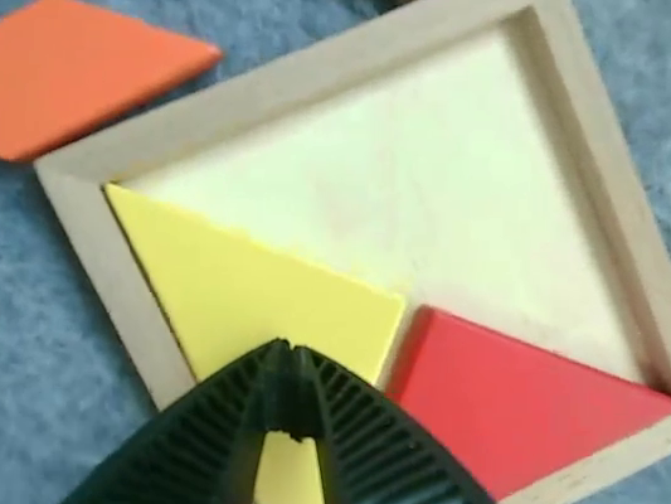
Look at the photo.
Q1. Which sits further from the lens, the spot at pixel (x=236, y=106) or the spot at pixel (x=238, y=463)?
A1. The spot at pixel (x=236, y=106).

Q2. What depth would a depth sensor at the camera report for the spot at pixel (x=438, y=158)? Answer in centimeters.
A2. ~13.1cm.

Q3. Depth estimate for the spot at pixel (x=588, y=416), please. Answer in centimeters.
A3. ~13.6cm.

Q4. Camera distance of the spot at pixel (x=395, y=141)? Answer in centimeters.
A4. ~12.9cm.

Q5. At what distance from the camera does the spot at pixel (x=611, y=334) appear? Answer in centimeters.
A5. ~14.0cm.

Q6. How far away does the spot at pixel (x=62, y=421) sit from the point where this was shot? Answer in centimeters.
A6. ~12.1cm.

